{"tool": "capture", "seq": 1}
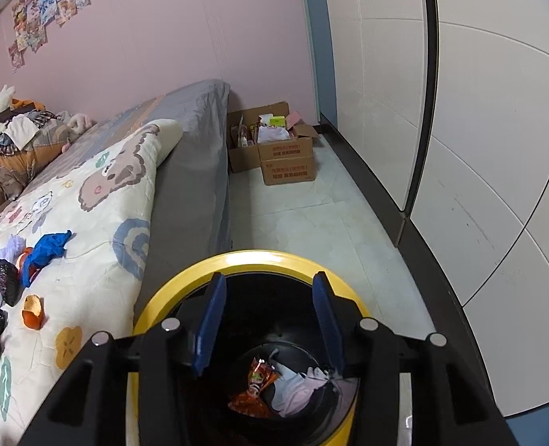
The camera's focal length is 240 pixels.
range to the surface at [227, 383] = 365 millimetres
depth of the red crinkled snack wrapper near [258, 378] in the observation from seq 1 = 363 millimetres
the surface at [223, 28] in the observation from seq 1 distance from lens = 1125 millimetres
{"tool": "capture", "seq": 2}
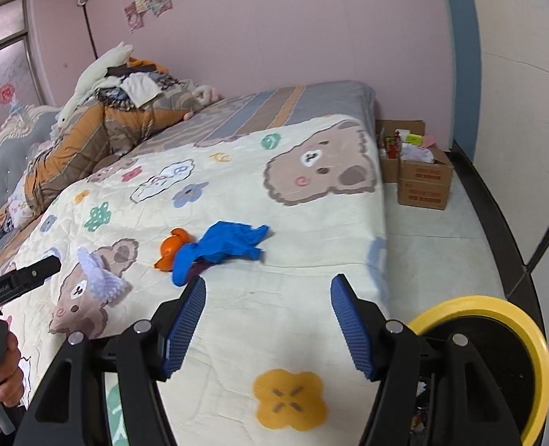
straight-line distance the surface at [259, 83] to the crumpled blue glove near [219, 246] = 1574 millimetres
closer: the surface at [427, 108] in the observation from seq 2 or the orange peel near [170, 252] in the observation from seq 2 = the orange peel near [170, 252] in the observation from seq 2
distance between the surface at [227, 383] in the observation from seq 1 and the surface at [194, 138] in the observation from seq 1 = 672 millimetres
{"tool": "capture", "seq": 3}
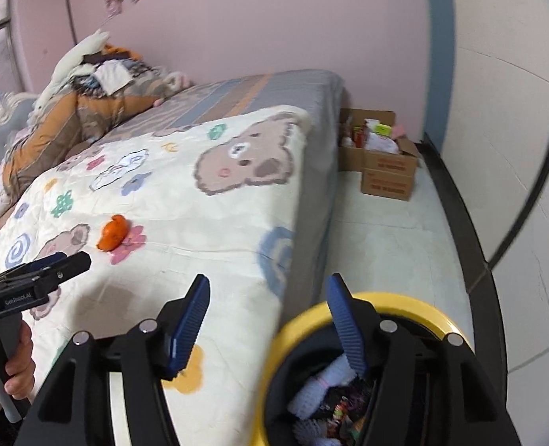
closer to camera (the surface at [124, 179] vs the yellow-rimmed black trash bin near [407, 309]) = the yellow-rimmed black trash bin near [407, 309]
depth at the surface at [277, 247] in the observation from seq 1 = 1017 millimetres
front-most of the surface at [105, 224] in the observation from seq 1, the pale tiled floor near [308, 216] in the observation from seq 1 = the surface at [105, 224] in the observation from seq 1
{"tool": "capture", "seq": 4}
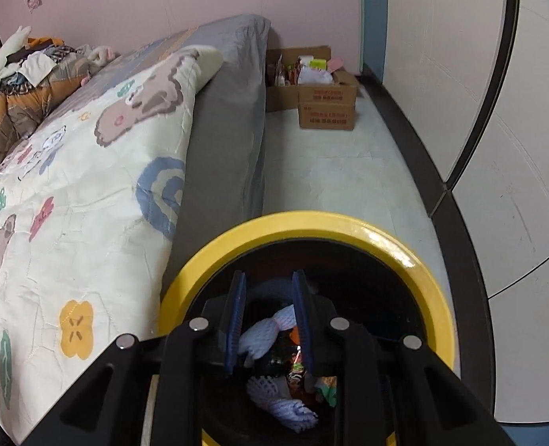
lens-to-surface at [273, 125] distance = 1228 millimetres
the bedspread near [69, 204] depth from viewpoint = 232 millimetres
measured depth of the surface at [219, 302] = 94 millimetres
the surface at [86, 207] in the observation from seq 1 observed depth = 351 millimetres
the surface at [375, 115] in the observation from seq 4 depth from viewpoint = 1210 millimetres
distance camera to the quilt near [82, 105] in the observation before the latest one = 916 millimetres
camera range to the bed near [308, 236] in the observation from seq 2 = 295 millimetres
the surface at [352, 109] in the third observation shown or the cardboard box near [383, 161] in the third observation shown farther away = the surface at [352, 109] in the third observation shown
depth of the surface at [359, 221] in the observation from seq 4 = 228 millimetres
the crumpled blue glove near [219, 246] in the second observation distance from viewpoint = 275 millimetres
